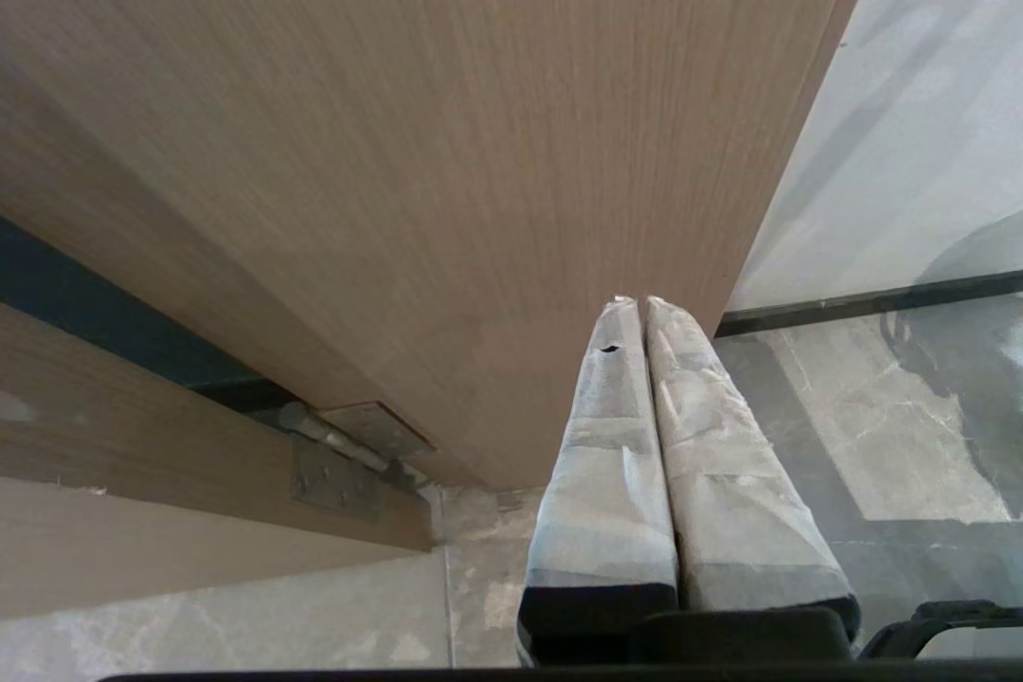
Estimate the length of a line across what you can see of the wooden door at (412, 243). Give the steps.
True size ~ 23.9 cm
Opposite edges: (50, 243), (749, 243)
Size in pixels = 749 - 50 = 699 px
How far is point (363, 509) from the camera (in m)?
0.49
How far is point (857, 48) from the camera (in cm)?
36.6
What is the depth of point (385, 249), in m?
0.21
